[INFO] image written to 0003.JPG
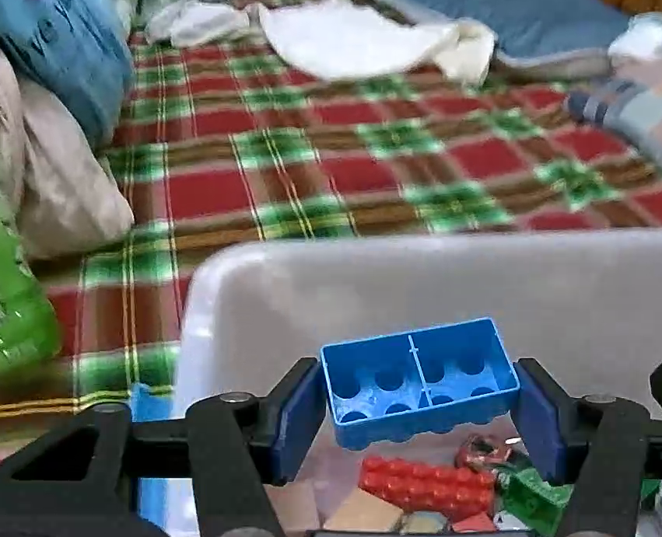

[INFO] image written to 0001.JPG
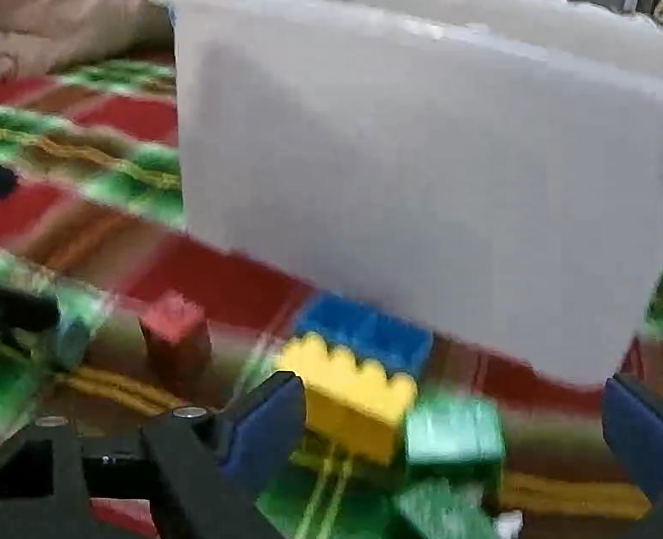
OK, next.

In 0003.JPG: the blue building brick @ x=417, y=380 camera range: 14.1 cm.
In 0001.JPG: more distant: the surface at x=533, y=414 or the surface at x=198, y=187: The surface at x=198, y=187.
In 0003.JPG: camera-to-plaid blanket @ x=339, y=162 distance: 61.9 cm.
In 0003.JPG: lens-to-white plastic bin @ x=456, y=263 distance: 25.6 cm.
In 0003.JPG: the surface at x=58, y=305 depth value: 42.1 cm.
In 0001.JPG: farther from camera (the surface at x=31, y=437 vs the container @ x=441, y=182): The container @ x=441, y=182.
